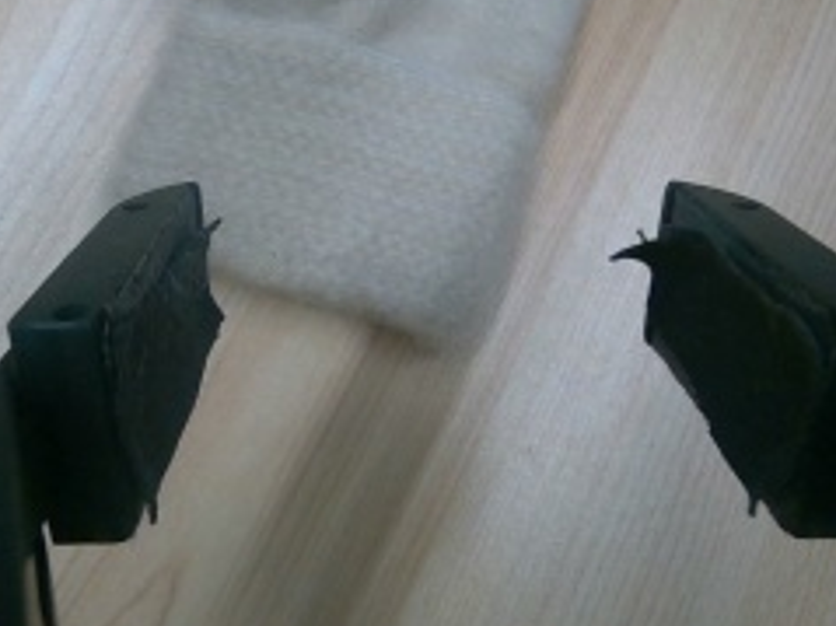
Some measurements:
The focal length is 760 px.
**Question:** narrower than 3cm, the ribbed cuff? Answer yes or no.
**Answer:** No

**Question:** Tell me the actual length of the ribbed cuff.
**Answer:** 7.8cm

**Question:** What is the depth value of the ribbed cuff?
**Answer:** 14.5cm

